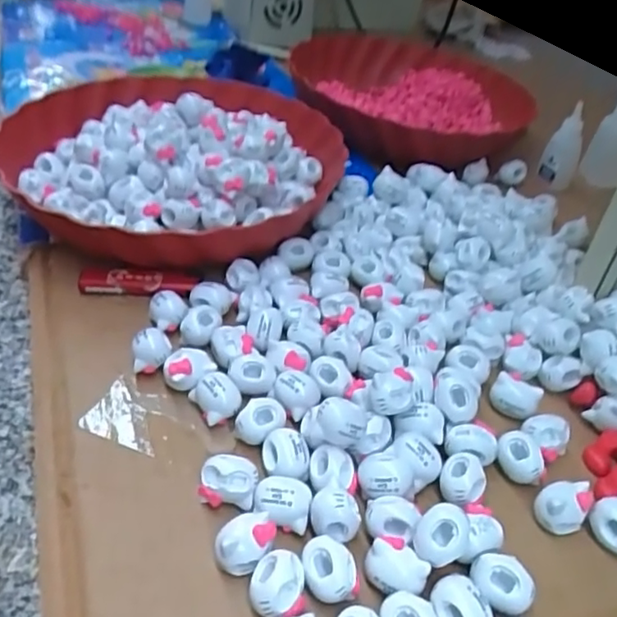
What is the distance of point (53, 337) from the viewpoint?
0.359 meters

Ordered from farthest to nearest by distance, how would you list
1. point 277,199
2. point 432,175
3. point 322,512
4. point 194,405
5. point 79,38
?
point 79,38 → point 432,175 → point 277,199 → point 194,405 → point 322,512

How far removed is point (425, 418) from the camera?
312 millimetres

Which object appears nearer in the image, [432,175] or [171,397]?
[171,397]

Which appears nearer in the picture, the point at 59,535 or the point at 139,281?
the point at 59,535

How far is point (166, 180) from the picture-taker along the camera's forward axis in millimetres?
395

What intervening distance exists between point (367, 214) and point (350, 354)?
0.473 feet

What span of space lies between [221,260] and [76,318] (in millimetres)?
95

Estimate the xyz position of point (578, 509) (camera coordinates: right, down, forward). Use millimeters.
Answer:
(125, 93, 284)

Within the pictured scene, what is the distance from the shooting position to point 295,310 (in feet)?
1.198

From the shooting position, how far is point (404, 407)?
0.308 m

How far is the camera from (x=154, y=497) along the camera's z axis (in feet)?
0.933

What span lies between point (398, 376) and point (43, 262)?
24.7 cm

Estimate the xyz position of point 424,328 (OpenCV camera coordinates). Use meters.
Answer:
(0.068, 0.012, 0.359)

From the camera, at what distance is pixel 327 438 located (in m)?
0.286

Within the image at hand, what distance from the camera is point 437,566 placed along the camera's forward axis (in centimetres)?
25.2

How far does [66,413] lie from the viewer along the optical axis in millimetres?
315

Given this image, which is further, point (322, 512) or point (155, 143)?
point (155, 143)

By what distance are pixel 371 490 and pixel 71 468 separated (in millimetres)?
141

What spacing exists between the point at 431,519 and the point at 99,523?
0.145 m

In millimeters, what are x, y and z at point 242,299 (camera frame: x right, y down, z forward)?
(-40, -5, 373)

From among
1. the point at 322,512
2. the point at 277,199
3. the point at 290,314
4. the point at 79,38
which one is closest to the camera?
the point at 322,512

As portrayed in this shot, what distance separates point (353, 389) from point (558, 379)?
0.123m
